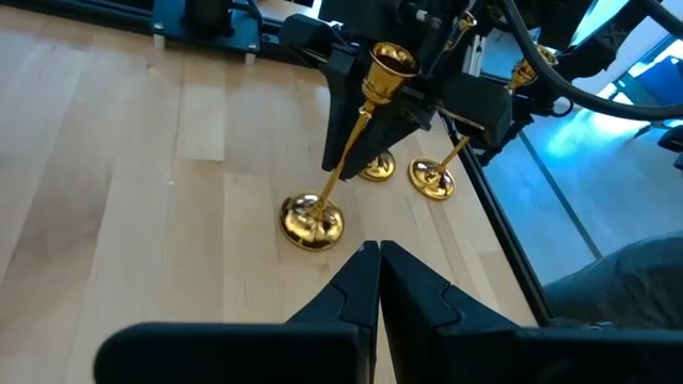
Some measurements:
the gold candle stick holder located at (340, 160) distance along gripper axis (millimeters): 169
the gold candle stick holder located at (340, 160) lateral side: left
